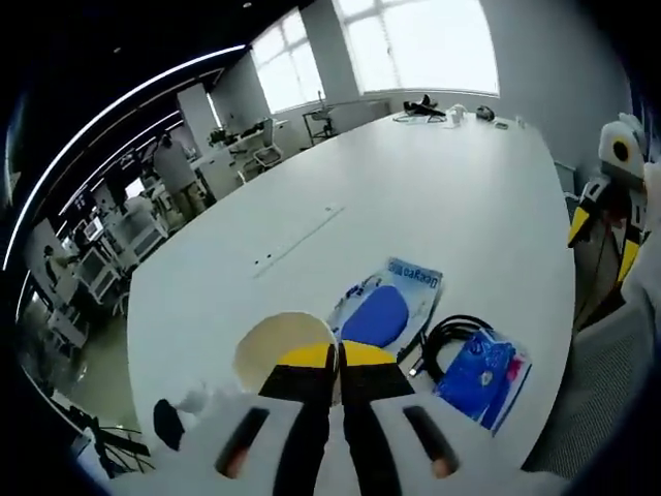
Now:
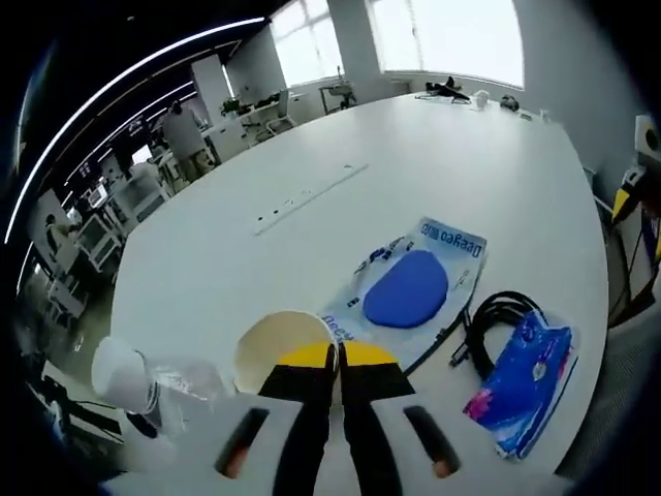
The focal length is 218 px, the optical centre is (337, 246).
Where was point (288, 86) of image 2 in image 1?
[272, 112]
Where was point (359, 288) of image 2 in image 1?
[339, 320]
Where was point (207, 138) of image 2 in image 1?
[197, 170]
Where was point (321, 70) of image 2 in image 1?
[303, 96]
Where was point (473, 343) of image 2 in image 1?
[428, 358]
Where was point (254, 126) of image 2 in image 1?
[242, 153]
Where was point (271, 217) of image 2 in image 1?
[265, 261]
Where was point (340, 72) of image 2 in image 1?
[321, 97]
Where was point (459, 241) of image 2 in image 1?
[418, 275]
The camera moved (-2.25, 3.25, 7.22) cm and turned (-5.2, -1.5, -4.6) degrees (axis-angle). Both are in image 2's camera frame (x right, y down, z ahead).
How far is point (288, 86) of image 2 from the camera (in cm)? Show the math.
Same point in image 1: (272, 112)
Lens distortion: too large to triangulate
Depth ≈ 348.6 cm
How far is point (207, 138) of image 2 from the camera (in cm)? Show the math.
Same point in image 1: (197, 170)
Lens distortion: too large to triangulate
Depth ≈ 224.6 cm
